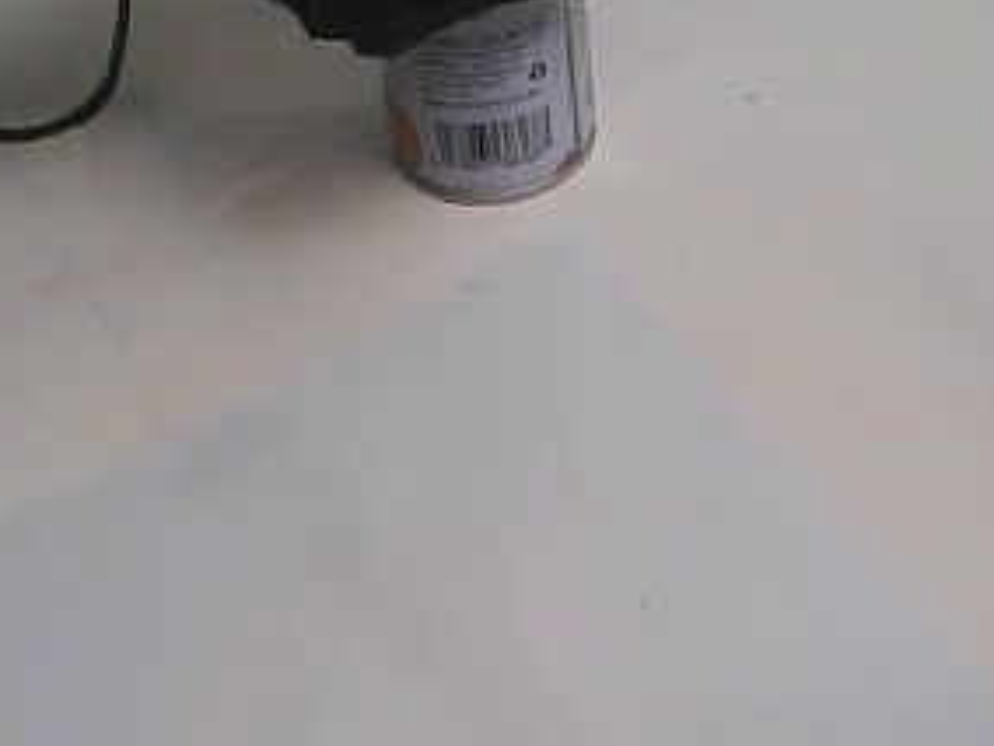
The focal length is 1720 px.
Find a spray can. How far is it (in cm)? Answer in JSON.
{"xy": [495, 106], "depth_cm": 45.6}
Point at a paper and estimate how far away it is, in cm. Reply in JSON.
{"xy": [484, 607], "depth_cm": 39.7}
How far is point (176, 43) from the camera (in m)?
0.541
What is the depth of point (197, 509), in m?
0.423
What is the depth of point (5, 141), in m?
0.520
